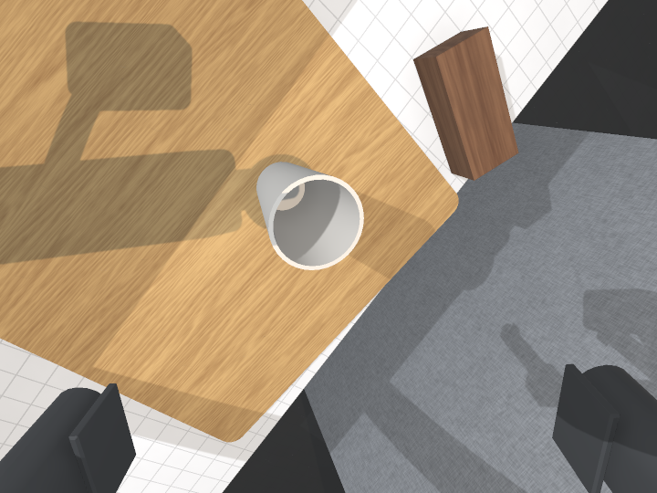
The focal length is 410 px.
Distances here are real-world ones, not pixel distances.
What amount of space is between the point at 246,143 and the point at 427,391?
60.6cm

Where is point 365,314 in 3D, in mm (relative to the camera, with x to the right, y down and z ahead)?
(92, 170, 1019)

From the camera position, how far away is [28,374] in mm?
355

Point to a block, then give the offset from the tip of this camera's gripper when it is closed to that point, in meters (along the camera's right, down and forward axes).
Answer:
[468,102], offset (0.119, -0.163, 0.259)

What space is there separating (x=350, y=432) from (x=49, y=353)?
2.134ft

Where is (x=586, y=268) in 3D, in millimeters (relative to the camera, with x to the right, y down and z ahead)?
(413, 36, 652)

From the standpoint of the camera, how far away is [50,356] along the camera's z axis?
35.2 cm

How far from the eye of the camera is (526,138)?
90.9 cm

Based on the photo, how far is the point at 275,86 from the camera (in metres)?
0.333

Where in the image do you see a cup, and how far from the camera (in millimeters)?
(308, 215), 344 millimeters

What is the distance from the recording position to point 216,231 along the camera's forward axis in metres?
0.360

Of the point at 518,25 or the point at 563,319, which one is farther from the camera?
the point at 563,319

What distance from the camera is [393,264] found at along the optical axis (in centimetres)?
43.2

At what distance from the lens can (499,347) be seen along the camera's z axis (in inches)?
27.41

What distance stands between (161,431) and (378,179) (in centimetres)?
33.6

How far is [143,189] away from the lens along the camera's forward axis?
329 millimetres

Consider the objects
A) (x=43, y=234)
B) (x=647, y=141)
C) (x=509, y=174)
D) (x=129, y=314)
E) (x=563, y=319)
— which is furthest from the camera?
(x=509, y=174)

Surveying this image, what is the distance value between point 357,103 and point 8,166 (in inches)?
10.76

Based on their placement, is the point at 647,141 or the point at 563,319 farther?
the point at 647,141
